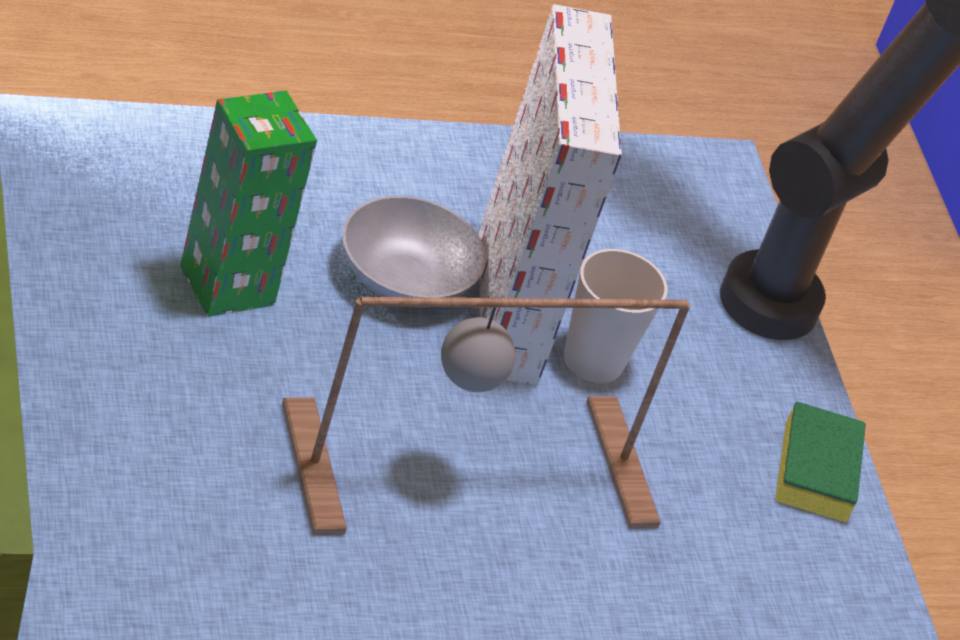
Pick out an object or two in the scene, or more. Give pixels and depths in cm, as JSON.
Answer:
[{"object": "box", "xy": [552, 182], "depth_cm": 242.6}]

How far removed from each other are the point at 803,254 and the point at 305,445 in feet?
1.836

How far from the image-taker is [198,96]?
402.4cm

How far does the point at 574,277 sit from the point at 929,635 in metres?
0.468

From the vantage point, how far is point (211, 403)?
248.9cm

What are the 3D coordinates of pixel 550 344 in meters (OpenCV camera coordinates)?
(0.067, 0.023, 2.568)

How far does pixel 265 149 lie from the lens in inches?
95.75

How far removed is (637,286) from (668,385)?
0.351 feet

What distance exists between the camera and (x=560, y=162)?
2.409 metres

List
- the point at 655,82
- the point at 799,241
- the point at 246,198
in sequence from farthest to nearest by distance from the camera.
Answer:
1. the point at 655,82
2. the point at 799,241
3. the point at 246,198

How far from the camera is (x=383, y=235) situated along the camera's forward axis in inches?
105.97

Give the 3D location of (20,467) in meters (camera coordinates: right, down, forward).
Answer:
(-0.287, 0.092, 1.678)

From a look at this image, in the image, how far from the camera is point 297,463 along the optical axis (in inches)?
96.56

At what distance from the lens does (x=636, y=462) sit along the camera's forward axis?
8.361ft

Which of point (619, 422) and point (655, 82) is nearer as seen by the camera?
point (619, 422)

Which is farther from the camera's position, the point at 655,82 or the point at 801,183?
the point at 655,82

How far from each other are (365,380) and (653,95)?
71.78 inches

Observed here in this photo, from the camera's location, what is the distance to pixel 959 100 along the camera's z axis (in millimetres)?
4227
